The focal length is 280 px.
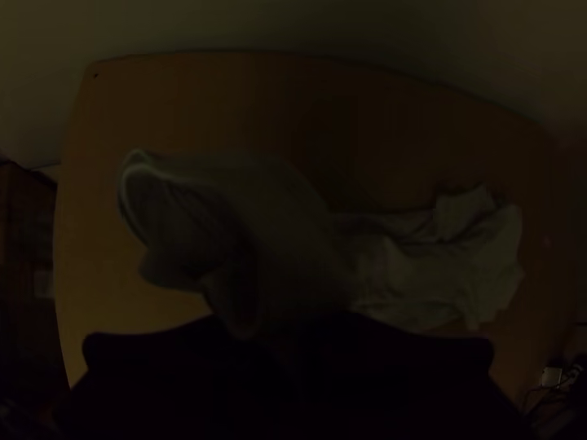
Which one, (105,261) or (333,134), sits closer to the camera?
(105,261)

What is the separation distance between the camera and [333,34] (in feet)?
1.205

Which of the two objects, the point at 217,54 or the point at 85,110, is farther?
the point at 217,54

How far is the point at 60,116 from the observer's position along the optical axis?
1.338 ft

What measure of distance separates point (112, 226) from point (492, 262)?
0.543 meters

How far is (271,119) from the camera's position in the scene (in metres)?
0.351

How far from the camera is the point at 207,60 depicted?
13.90 inches

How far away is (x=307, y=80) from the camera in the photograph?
0.382 meters

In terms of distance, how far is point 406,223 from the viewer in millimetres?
358

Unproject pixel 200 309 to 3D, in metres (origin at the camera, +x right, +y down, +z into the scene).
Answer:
(-0.100, 0.096, 0.283)

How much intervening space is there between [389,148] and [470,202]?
0.163m

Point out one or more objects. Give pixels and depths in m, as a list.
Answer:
- t-shirt [436,270]: 0.352 m

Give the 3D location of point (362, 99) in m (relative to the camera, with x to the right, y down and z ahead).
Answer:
(0.106, -0.185, 0.396)

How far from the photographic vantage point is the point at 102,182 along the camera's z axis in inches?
11.06

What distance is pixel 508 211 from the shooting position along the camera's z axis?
0.386 metres

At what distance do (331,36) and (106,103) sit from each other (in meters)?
0.349

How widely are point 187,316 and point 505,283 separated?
0.493 meters

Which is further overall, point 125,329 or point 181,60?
point 181,60
